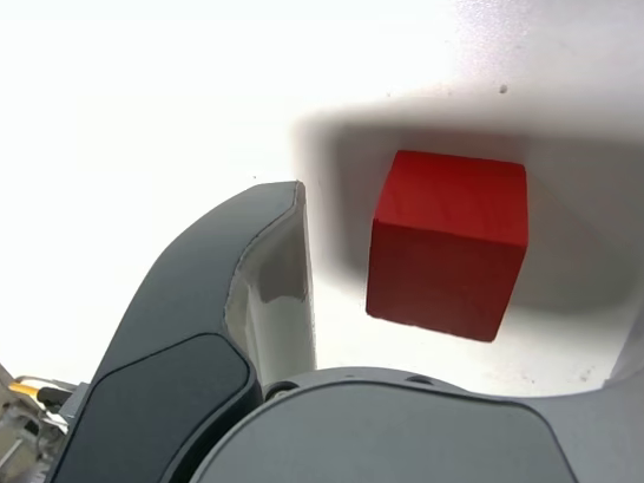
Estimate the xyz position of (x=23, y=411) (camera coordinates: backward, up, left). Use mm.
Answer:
(-2868, -1091, 1918)

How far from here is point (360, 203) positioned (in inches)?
6.85

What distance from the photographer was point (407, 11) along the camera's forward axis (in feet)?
0.413

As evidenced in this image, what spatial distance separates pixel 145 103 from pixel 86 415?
0.138 metres

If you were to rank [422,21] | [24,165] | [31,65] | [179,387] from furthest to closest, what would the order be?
[24,165], [31,65], [422,21], [179,387]

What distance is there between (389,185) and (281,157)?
5.4 centimetres

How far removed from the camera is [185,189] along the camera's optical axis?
0.197m

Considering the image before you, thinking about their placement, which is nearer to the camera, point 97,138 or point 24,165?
point 97,138

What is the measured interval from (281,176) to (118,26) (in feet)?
0.255

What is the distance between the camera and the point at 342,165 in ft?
0.543

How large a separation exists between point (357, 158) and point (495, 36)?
57mm

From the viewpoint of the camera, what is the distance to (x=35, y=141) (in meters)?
0.206

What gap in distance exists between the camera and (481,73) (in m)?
0.131

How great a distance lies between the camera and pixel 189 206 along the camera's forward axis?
20.4cm

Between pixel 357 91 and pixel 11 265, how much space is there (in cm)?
26.7

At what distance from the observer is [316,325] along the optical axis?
0.762ft

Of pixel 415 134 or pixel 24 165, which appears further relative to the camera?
pixel 24 165

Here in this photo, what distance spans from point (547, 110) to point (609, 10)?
28 mm

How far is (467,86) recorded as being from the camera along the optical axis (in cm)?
13.5

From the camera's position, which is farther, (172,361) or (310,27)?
(310,27)

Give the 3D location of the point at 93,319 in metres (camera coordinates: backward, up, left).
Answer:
(-0.304, -0.053, 0.154)

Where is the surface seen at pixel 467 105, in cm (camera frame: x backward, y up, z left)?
(-13.8, 4.1, -4.3)

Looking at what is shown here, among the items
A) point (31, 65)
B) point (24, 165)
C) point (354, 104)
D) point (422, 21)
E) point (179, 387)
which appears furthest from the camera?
point (24, 165)
